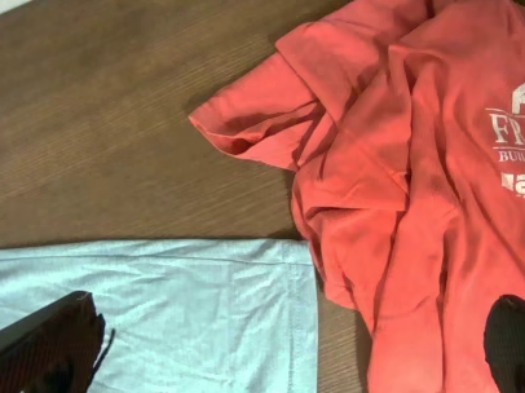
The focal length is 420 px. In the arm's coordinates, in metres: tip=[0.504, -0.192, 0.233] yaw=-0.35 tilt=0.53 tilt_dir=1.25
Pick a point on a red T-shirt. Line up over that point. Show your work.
Red T-shirt: pixel (484, 124)
Going straight down, the gripper lands at: (297, 236)
Offset right in the picture ≈ 0.135 m
Offset up in the picture ≈ 0.084 m
Picture right, in the arm's axes = (cos(yaw), sin(yaw)) = (cos(-0.35), sin(-0.35)) = (0.939, -0.343)
Picture up, in the arm's axes = (-sin(yaw), cos(yaw)) = (0.343, 0.939)
Move = offset right · picture right + offset up · picture up = 0.135 · (0.939, -0.343) + 0.084 · (0.343, 0.939) = (0.156, 0.033) m
Target = tip + move = (0.504, -0.192) + (0.156, 0.033) = (0.660, -0.159) m
Distance to move = √(0.156² + 0.033²) = 0.159 m
Lined up already (within 0.02 m)? 0.159 ≥ 0.02, so no
